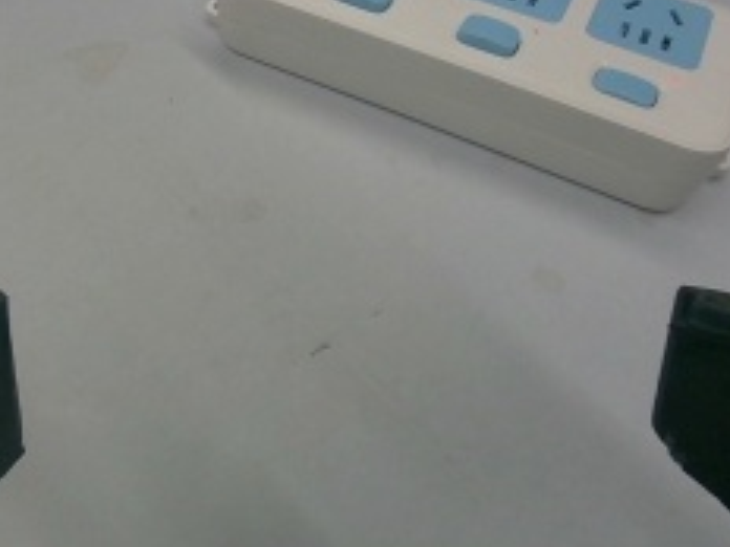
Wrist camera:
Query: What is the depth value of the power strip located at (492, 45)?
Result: Approx. 0.209 m
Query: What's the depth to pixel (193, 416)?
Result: Approx. 0.168 m
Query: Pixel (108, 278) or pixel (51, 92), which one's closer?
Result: Pixel (108, 278)
